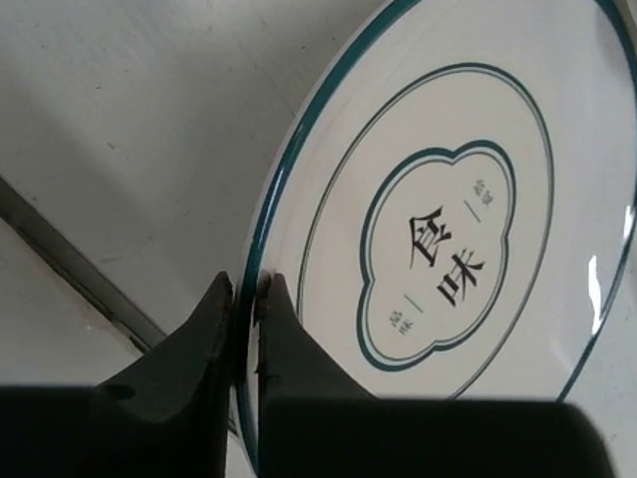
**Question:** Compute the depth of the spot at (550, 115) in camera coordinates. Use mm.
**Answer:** 213 mm, roughly.

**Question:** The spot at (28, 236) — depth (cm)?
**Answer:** It's roughly 19.6 cm from the lens.

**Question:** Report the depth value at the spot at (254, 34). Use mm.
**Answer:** 178 mm or so.

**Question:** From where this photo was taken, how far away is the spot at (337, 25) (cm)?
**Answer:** About 18.3 cm from the camera.

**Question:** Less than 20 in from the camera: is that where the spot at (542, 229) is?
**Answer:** yes

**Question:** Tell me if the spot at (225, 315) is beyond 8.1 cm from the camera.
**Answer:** yes

